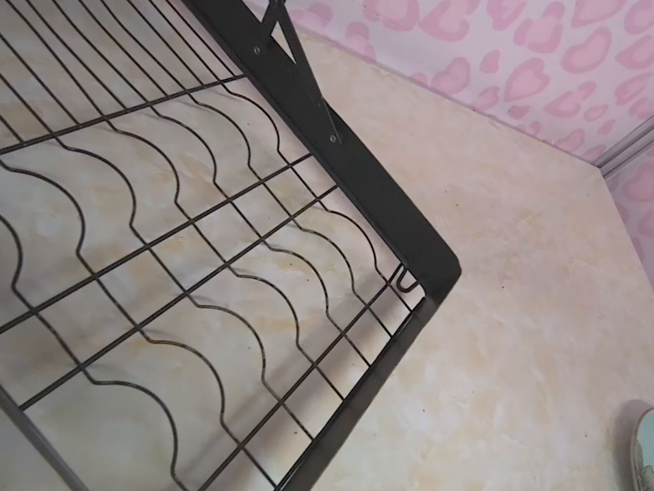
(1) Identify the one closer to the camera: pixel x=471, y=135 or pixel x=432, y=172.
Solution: Closer: pixel x=432, y=172
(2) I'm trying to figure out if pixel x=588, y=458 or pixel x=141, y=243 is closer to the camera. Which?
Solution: Pixel x=141, y=243 is nearer the lens.
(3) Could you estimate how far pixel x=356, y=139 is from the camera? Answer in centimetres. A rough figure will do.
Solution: Roughly 37 cm from the viewpoint.
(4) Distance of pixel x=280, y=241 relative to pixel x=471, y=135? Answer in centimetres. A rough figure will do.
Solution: Best guess: 39 cm.
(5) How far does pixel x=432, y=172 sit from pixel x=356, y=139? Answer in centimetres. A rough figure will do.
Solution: 18 cm or so.
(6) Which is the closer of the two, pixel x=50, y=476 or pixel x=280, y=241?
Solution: Pixel x=50, y=476 is nearer.
